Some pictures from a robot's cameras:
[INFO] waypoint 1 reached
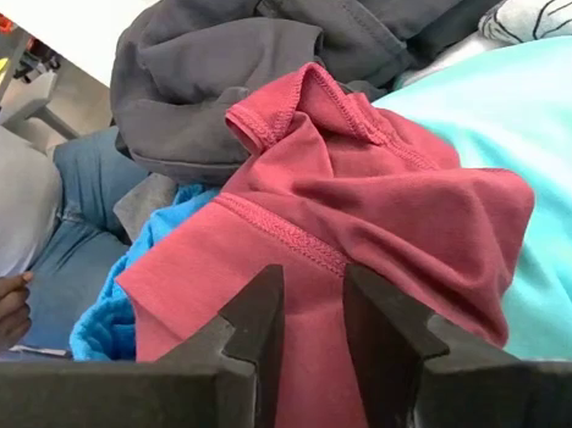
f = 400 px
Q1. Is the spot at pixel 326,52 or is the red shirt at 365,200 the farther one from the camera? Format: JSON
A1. {"estimate": "spot at pixel 326,52"}

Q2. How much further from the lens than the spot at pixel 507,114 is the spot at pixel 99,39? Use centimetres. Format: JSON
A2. {"estimate_cm": 22}

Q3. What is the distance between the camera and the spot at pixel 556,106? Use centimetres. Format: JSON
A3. {"estimate_cm": 14}

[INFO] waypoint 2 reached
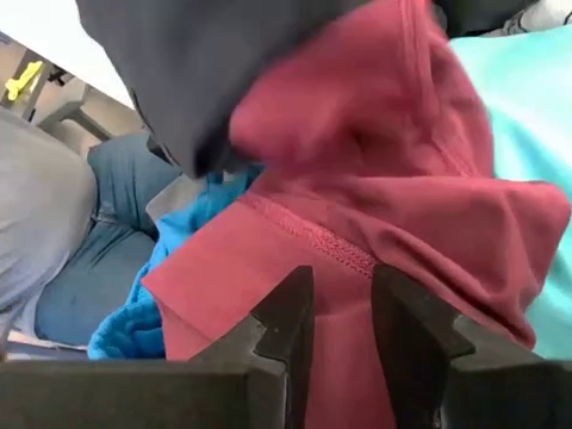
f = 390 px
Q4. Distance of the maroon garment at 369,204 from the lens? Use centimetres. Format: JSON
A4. {"estimate_cm": 12}

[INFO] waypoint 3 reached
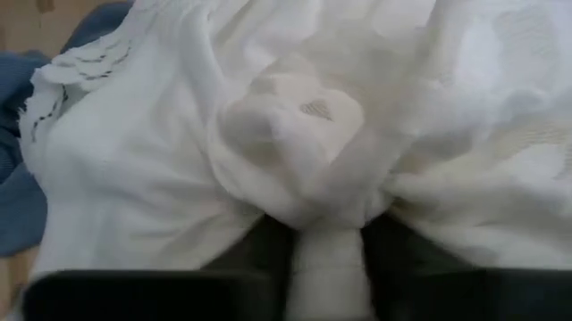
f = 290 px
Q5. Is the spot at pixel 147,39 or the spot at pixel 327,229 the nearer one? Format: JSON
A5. {"estimate": "spot at pixel 327,229"}

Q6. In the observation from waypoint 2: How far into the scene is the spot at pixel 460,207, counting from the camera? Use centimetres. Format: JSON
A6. {"estimate_cm": 11}

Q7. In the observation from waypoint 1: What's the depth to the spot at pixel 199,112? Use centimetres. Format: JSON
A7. {"estimate_cm": 24}

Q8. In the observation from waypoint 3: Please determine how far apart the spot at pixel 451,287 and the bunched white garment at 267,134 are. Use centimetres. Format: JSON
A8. {"estimate_cm": 6}

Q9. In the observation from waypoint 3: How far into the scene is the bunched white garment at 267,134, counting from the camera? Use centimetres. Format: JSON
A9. {"estimate_cm": 9}

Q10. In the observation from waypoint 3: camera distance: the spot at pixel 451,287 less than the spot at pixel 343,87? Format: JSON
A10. {"estimate": true}

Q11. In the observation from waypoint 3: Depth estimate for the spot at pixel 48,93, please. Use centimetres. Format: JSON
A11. {"estimate_cm": 13}

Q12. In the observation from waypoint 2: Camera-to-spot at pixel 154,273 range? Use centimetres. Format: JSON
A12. {"estimate_cm": 14}

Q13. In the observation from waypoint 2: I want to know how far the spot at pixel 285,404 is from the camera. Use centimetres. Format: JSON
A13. {"estimate_cm": 6}

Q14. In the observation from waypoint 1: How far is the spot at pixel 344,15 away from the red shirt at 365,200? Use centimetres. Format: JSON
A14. {"estimate_cm": 17}

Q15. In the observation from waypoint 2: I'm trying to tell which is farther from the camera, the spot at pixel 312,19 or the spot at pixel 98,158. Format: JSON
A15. {"estimate": "spot at pixel 98,158"}

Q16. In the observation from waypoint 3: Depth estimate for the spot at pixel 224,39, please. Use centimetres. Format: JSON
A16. {"estimate_cm": 12}

